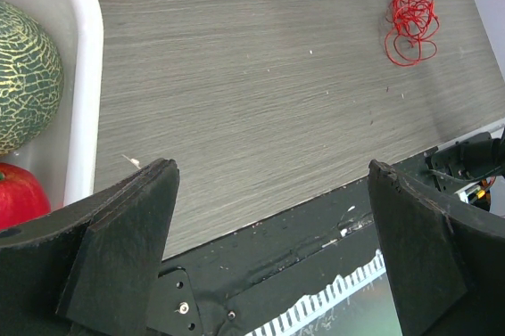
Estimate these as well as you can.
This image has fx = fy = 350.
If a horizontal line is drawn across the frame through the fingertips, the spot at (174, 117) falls above it.
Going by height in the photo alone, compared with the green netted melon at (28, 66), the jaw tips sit lower.
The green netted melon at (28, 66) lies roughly 18.5 cm from the fingertips.
